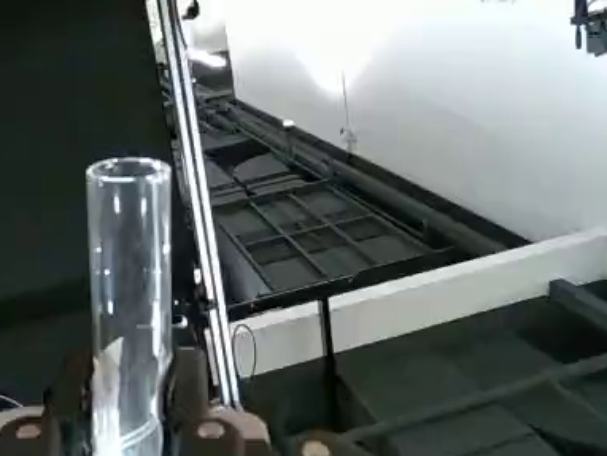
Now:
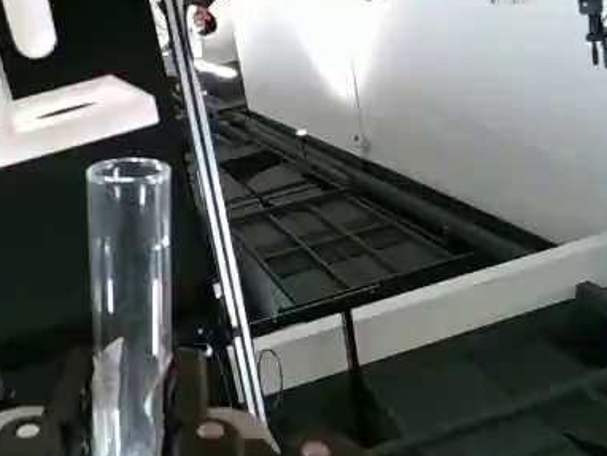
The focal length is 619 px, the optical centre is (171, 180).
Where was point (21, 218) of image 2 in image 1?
[0, 180]
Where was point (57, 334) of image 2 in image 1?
[33, 300]
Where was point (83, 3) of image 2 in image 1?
out of view
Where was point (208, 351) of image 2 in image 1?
[184, 322]
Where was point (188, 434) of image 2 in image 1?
on the gripper
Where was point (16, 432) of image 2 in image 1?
on the gripper
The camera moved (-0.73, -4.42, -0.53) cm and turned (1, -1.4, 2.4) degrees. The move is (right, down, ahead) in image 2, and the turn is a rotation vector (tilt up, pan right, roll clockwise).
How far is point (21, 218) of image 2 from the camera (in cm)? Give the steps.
In image 1: (0, 180)
Lens distortion: small
Corrected for the turn = (0, 180) rotated by (-1, 1.4, -2.4) degrees = (17, 198)
Shift in y = 198 - 218 = -20 px
Pixels from centre = 198 - 180 = 18 px
Depth = (focal length · move down - pixels from centre · move ahead) / shift = (619 · (-4.42) - 18 · (-0.53)) / (-20) = (-2735.98 - (-9.54)) / (-20) = -2726.44 / (-20) = 136.3 cm
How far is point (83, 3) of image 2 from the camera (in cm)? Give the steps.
In image 1: out of view, so can't triangulate
Depth ≈ 127.2 cm
